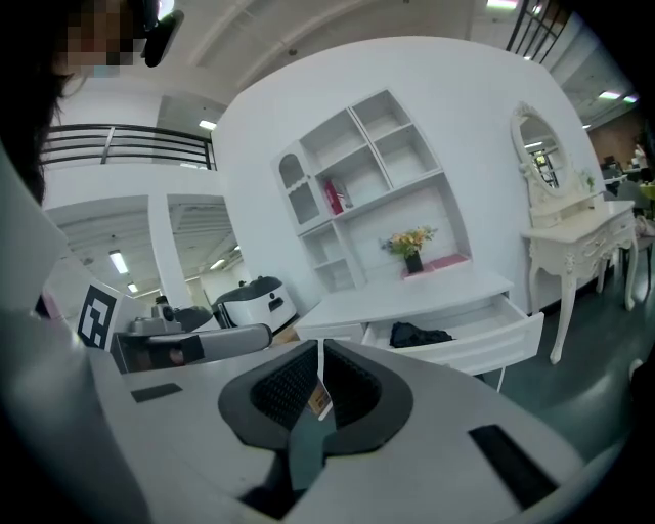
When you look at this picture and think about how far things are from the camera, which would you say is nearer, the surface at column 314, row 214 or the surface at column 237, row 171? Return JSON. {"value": "surface at column 314, row 214"}
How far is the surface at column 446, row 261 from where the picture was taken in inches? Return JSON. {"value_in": 31.7}
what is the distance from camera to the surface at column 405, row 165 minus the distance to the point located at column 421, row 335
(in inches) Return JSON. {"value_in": 17.2}
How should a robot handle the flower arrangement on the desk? Grip the pot gently and keep it upright.
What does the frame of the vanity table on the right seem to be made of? It looks like white-painted wood.
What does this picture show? A wide-angle view past a gripper shows a white desk with built-in shelves and an open drawer holding something black, with an ornate white vanity table to the right.
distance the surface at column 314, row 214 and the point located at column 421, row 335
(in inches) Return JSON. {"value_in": 35.0}
